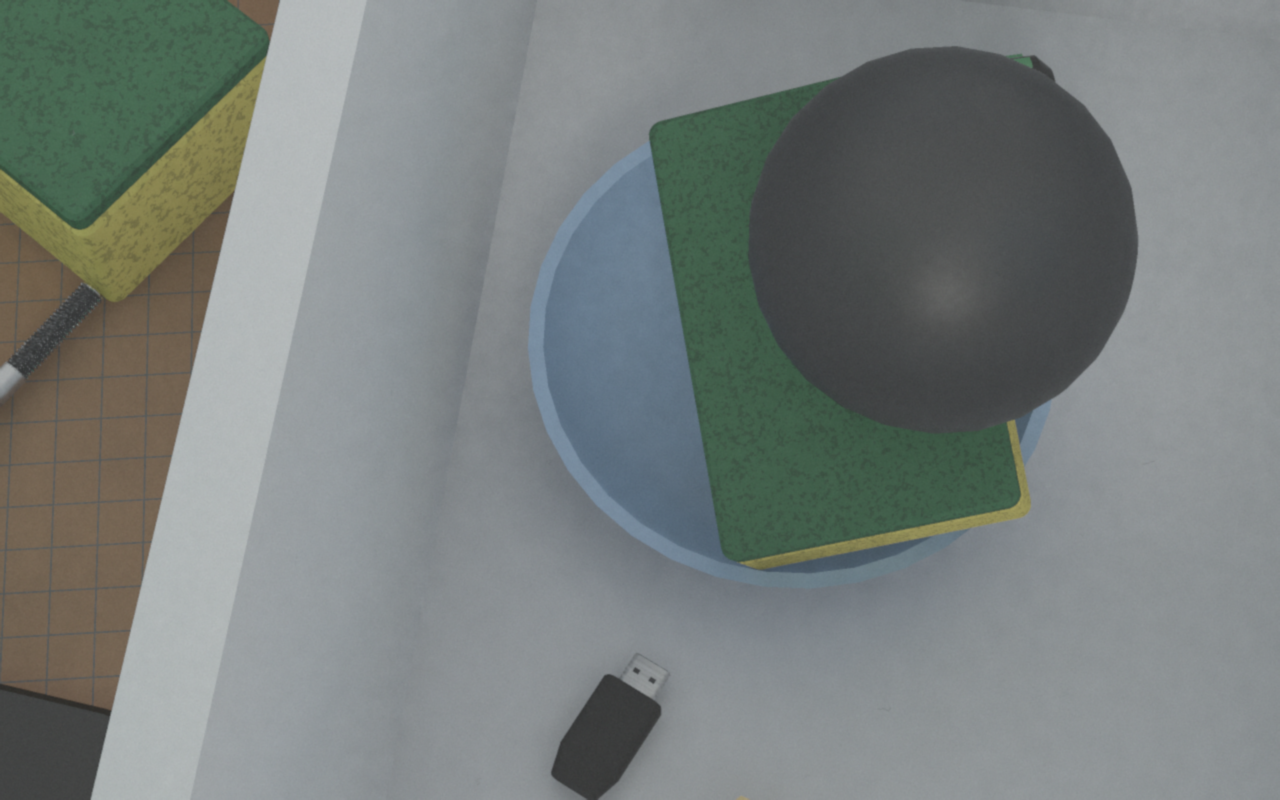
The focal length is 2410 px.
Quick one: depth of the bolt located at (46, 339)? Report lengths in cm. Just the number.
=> 50.3
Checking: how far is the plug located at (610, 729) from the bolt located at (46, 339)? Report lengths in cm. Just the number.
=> 14.5
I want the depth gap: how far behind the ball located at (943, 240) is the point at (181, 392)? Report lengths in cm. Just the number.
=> 12.9
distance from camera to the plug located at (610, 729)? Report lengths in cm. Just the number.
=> 46.6
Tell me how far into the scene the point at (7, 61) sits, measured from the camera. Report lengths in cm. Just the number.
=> 48.9
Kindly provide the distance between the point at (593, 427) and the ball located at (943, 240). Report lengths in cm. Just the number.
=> 12.6
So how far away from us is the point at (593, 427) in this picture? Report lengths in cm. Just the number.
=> 48.4
